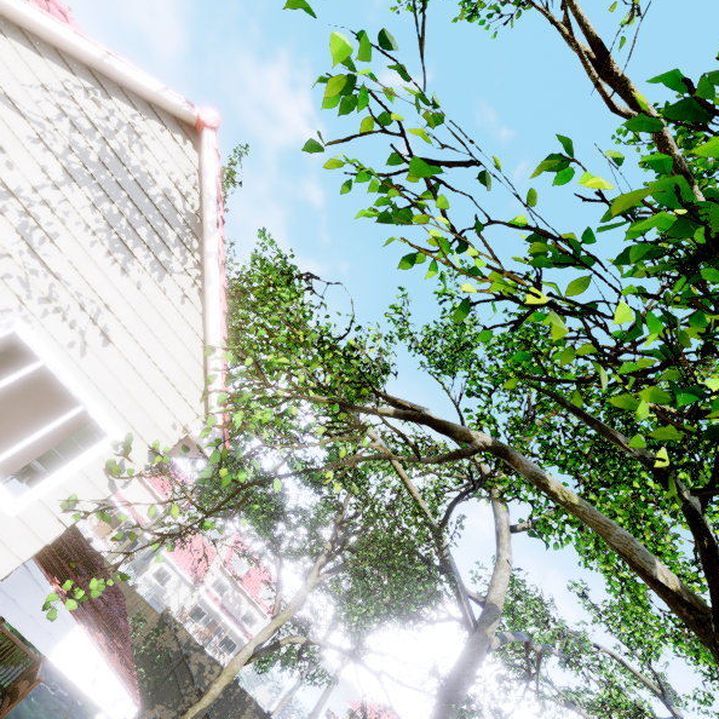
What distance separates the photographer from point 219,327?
5.99 metres

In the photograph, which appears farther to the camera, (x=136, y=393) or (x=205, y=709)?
(x=205, y=709)

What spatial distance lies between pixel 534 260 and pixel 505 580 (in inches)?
601

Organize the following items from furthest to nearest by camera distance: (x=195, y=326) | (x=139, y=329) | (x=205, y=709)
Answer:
(x=205, y=709) → (x=195, y=326) → (x=139, y=329)

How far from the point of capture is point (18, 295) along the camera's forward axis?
4948 millimetres

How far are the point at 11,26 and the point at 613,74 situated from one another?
350 inches

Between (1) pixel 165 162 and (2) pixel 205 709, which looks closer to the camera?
(1) pixel 165 162

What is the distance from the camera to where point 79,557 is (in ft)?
29.3

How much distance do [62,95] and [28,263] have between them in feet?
8.79

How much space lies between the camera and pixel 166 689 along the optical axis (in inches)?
609

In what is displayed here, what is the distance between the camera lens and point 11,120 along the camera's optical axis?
528 centimetres

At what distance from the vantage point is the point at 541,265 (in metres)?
2.55

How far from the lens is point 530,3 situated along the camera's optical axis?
6944mm

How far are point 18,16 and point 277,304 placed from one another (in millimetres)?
5914

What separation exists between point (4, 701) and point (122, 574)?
26.8 feet

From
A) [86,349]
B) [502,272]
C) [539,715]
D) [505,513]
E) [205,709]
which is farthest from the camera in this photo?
[539,715]

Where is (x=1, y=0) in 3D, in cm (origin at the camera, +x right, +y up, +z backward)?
(-485, 486, -528)

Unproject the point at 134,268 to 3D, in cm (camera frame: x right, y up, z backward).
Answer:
(-333, 136, -575)

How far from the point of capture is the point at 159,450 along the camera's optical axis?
5.46 metres

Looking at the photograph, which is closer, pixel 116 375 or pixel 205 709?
pixel 116 375

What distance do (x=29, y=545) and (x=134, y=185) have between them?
5093 millimetres

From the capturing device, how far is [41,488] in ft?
15.4

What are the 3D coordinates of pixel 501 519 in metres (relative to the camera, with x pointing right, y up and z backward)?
(5.77, -6.51, -15.70)
